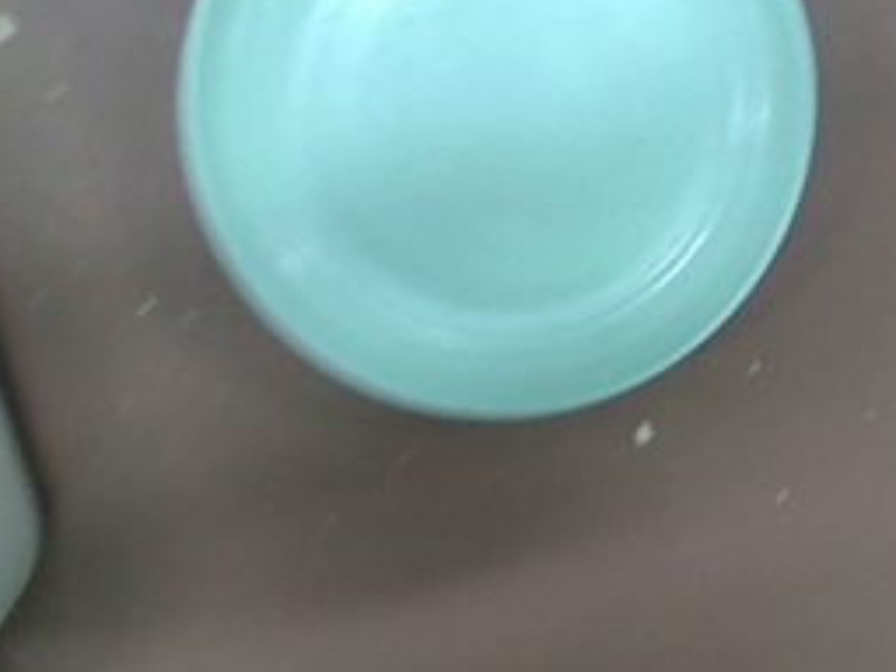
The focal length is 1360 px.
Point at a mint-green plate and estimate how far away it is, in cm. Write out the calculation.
Position in the image: (502, 78)
Edges: (180, 99), (813, 99)
Apparent size = 813 − 180 = 633 px
Physical size ≈ 20.1 cm
Distance = focal length × physical size ÷ apparent size = 1360 × 20.1 ÷ 633 = 43.2 cm
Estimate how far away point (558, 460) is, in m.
0.490
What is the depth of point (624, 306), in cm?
46.5
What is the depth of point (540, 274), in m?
0.463
